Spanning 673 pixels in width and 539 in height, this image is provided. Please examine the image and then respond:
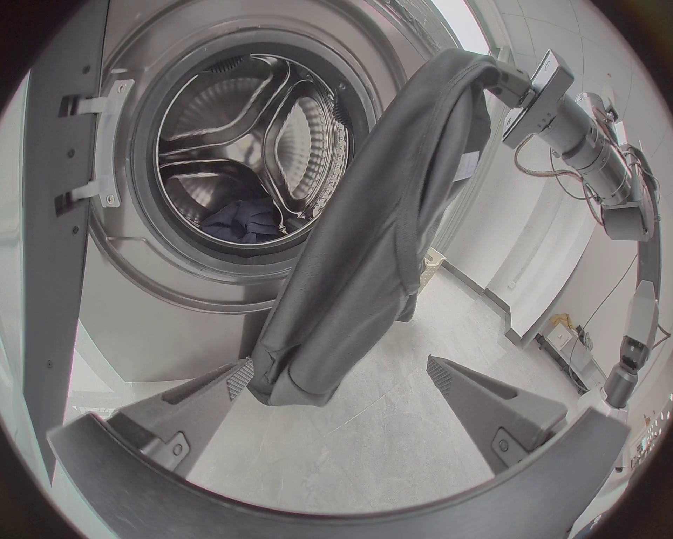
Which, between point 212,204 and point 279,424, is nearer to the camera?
point 279,424

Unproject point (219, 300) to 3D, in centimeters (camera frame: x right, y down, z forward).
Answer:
(-18.4, 5.0, 25.3)

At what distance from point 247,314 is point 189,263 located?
0.441ft

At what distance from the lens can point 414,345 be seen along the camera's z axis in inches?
28.26

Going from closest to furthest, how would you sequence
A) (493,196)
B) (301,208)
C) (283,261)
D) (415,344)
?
(283,261) < (301,208) < (415,344) < (493,196)

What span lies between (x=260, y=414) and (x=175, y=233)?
39.9 cm

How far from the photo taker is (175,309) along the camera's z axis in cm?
20.6

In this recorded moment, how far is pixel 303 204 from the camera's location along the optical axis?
22.02 inches

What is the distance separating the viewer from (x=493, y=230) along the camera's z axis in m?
1.680

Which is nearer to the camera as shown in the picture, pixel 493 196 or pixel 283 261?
pixel 283 261

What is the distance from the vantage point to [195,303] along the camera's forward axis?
0.225 m

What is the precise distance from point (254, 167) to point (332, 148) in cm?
23.3

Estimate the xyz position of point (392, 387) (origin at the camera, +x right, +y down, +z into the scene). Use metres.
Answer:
(0.178, 0.383, 0.508)

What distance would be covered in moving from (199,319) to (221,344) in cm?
8.4

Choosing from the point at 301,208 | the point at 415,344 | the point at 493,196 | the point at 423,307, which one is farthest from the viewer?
the point at 493,196

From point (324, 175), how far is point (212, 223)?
0.351 metres

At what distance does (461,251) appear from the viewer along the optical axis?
2.005m

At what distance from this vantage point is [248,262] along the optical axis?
10.09 inches

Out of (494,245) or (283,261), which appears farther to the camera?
(494,245)

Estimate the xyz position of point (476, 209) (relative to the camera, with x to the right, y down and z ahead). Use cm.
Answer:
(168.0, -71.5, 180.5)

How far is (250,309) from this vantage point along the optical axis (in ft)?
0.952

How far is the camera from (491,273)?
174.5cm

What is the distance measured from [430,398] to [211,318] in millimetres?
697
